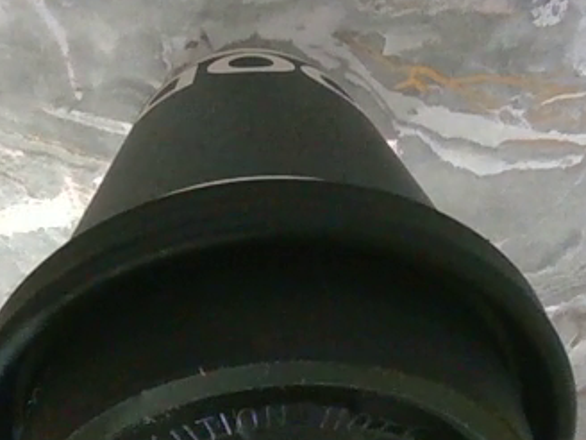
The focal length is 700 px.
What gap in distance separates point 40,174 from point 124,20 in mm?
50

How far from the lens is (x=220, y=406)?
0.074 metres

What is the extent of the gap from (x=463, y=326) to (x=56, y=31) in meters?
0.134

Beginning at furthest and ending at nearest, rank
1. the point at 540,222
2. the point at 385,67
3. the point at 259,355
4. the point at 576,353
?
the point at 576,353 > the point at 540,222 > the point at 385,67 > the point at 259,355

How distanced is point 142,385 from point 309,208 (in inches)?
1.05

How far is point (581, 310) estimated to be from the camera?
23.4cm

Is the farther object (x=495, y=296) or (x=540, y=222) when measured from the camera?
(x=540, y=222)

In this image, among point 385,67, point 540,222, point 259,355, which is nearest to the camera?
point 259,355

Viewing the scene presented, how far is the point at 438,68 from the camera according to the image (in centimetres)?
18.7

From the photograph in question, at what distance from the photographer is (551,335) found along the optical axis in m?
0.091

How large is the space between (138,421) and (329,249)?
28mm

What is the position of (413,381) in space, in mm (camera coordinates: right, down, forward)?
(13, 17, 72)

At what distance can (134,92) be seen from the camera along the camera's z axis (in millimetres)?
183

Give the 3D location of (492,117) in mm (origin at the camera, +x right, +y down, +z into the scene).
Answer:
(55, -28, 196)

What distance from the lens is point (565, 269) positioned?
0.225 meters

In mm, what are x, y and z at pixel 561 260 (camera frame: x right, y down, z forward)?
(86, 13, 223)

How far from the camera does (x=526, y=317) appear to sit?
8.8 cm

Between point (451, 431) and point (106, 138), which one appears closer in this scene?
point (451, 431)

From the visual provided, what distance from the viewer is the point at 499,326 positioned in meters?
0.090

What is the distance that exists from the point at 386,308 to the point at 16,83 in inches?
5.42

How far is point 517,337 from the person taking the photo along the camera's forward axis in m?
0.091

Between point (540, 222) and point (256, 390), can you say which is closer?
point (256, 390)

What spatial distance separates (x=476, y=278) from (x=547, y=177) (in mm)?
134
